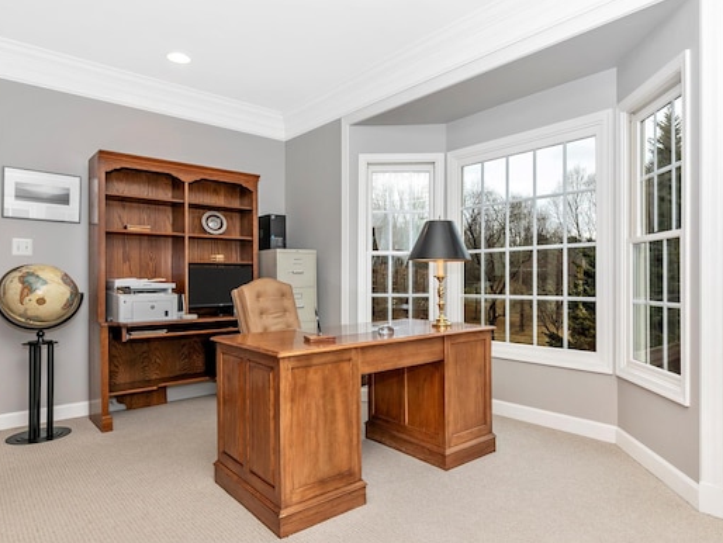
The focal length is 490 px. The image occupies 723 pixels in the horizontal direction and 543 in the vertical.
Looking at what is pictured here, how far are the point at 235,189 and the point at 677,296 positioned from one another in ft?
13.2

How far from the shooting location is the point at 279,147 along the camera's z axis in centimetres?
542

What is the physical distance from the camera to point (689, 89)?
240 centimetres

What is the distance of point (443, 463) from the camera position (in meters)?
2.83

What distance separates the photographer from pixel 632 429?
3.02 metres

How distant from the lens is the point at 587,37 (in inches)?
114

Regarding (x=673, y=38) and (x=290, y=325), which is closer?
(x=673, y=38)

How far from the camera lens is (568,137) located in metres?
3.62

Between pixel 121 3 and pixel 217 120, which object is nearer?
pixel 121 3

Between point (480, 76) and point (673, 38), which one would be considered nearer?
point (673, 38)

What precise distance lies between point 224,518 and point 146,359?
2.58 meters

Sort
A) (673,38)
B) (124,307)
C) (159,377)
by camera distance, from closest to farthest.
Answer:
(673,38), (124,307), (159,377)

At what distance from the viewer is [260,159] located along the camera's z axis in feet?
17.3

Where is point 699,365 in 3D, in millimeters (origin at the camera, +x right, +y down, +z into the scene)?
(1659, 459, 2294)

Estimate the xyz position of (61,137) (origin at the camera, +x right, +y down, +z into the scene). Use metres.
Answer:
(-2.44, -1.09, 4.11)

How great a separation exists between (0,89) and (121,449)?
2846 mm

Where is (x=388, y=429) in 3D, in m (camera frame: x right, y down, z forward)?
(0.19, 1.09, 3.29)

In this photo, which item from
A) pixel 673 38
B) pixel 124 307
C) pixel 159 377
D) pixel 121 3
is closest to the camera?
pixel 673 38

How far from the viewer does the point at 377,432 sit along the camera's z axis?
11.1 feet

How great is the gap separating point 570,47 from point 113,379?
4.40m

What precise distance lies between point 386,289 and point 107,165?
257 centimetres

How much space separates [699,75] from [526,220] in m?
1.76

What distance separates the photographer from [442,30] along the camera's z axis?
3.51m
